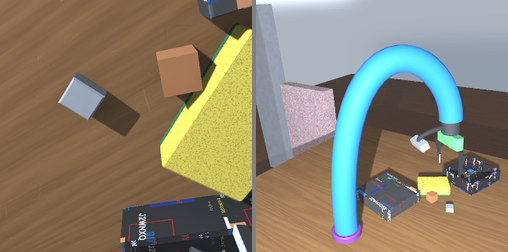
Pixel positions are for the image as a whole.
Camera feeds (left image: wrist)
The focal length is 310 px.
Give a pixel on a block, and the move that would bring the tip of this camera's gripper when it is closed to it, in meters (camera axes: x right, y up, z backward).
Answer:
[82,96], offset (-0.026, 0.065, -0.102)

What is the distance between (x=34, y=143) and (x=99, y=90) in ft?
0.262

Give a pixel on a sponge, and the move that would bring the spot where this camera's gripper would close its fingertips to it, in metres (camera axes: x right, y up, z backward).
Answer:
[244,113], offset (0.086, 0.052, -0.080)

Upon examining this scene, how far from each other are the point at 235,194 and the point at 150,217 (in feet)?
0.255

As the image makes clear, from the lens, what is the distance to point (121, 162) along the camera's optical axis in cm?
27.4

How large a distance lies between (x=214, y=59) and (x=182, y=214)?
0.133 meters

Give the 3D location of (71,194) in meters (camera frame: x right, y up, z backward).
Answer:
(-0.051, -0.064, -0.291)

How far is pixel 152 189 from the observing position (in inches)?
11.20

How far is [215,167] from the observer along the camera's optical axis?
0.754 ft

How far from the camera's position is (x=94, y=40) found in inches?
9.07

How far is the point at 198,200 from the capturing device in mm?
282

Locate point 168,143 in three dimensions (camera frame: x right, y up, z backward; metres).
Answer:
(0.033, -0.013, -0.240)

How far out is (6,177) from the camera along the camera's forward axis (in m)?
0.286

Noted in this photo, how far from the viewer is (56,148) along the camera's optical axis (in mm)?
271

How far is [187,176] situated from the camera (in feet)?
0.768
